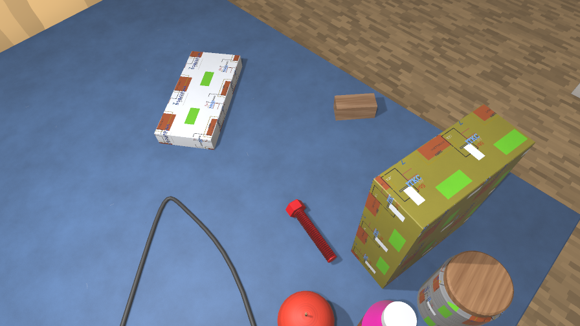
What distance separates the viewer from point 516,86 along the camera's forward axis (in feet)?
6.268

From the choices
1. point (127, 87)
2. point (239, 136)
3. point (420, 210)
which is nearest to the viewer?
point (420, 210)

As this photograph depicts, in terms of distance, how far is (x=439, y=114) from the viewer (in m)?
1.826

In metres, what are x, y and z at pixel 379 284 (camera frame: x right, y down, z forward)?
(0.123, 0.167, 0.513)

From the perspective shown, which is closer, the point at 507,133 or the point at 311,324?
the point at 507,133

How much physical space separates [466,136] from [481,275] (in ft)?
0.495

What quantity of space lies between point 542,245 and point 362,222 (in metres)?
0.297

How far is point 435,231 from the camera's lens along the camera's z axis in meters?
0.415

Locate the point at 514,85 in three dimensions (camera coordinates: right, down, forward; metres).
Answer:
(1.152, -0.397, 1.913)

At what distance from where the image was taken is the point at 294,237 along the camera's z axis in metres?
0.559

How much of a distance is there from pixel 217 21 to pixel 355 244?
0.606 meters

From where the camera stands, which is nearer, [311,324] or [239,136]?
[311,324]

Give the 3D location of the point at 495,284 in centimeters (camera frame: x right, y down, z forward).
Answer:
(21.8, 12.9, 39.5)

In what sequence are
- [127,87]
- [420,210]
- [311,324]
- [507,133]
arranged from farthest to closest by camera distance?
[127,87] > [311,324] > [507,133] > [420,210]

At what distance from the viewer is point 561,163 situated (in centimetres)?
165.3

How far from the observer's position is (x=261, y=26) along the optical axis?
2.733ft

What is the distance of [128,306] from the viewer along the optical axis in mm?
506

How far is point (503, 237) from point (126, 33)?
84.0cm

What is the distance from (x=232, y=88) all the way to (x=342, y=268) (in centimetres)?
39.3

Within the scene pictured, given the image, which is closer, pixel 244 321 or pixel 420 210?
pixel 420 210

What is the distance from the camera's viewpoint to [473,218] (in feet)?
1.861

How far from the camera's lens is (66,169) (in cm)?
63.8

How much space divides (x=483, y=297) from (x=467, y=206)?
97 mm
